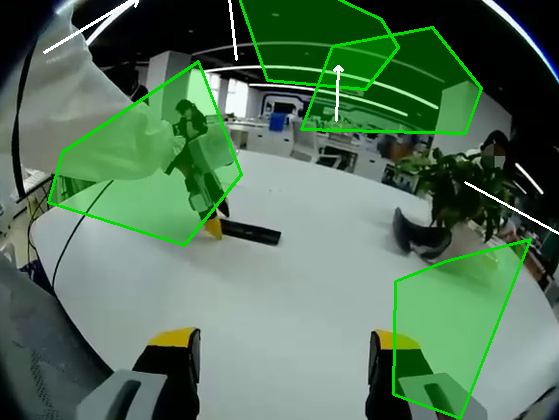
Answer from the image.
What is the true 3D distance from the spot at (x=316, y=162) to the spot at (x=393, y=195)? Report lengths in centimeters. 123.9 centimeters
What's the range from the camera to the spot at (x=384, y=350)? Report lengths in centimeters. 7.1 centimeters
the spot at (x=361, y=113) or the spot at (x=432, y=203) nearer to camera The spot at (x=432, y=203)
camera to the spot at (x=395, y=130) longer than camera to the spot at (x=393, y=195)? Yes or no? Yes
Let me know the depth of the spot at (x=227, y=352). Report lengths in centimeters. 18.3 centimeters
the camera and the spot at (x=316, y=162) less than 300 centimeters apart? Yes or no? Yes
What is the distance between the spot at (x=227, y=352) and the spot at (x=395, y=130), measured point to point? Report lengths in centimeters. 530.4 centimeters
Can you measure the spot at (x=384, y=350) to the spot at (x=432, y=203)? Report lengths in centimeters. 52.9 centimeters
